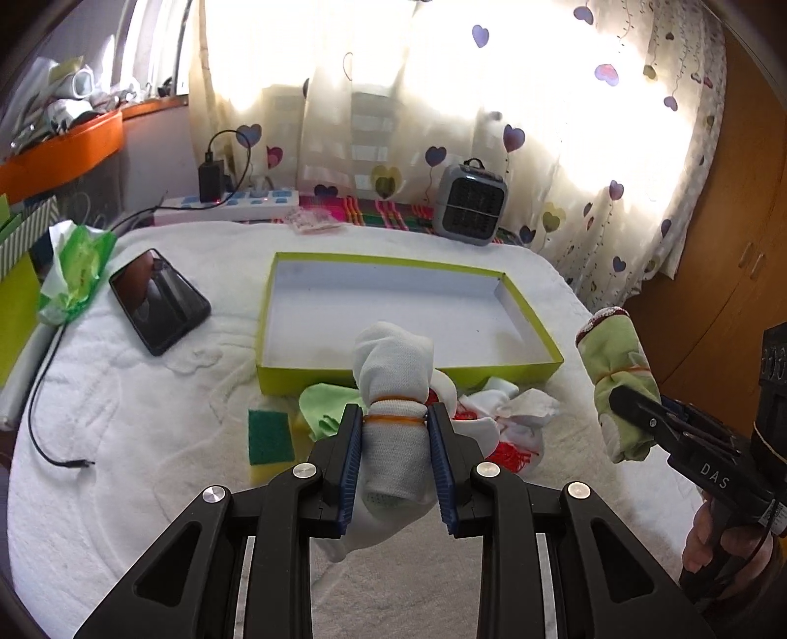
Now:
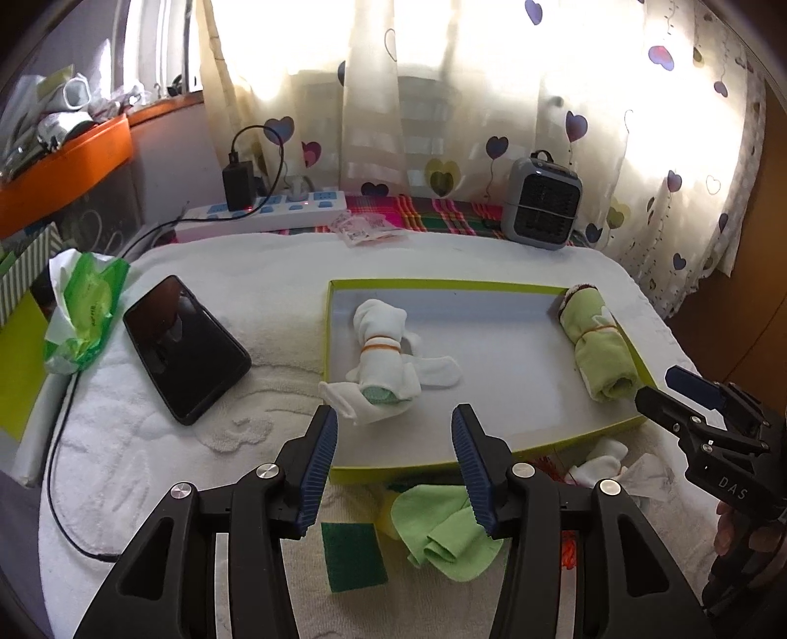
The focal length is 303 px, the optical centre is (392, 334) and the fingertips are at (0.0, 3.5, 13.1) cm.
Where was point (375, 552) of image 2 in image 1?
[286, 434]
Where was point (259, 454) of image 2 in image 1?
[210, 373]
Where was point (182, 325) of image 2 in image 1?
[159, 284]
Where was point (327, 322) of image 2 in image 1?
[271, 282]
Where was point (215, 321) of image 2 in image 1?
[186, 282]
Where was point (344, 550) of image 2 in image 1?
[263, 431]
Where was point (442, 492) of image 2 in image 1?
[341, 390]
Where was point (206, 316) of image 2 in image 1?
[179, 277]
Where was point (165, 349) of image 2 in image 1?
[143, 300]
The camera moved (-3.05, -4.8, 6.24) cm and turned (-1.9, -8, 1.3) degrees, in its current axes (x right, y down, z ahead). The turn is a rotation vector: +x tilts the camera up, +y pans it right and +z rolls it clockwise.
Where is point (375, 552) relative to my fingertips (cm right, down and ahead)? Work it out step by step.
Match in image 1: (286, 434)
Lens distortion: too large to triangulate
Estimated depth ≈ 11.8 cm
Right of the camera ≈ -0.8 cm
Down from the camera ≈ 10.5 cm
Offset = (right, down, depth) - fingertips = (-0.8, 10.5, 11.8) - (0.0, 3.5, 13.1) = (-0.8, 7.0, -1.3) cm
Would closing now pinch that exact spot? no
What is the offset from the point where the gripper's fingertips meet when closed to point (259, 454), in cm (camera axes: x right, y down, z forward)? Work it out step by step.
Match in image 1: (210, 373)
Lens distortion: too large to triangulate
Estimated depth ≈ 16.9 cm
Right of the camera ≈ -8.5 cm
Down from the camera ≈ 7.7 cm
Offset = (right, down, depth) - fingertips = (-8.5, 7.7, 16.9) - (0.0, 3.5, 13.1) = (-8.5, 4.2, 3.8) cm
Would closing now pinch that exact spot? no
